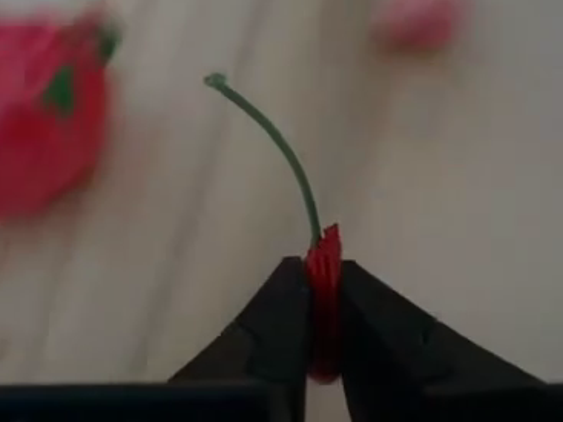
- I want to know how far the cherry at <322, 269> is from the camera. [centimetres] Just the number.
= 9.9
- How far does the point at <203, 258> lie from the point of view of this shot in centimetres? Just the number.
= 14.9
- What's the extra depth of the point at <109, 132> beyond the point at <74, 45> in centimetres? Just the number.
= 3.2
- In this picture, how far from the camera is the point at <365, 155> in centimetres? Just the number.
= 15.7
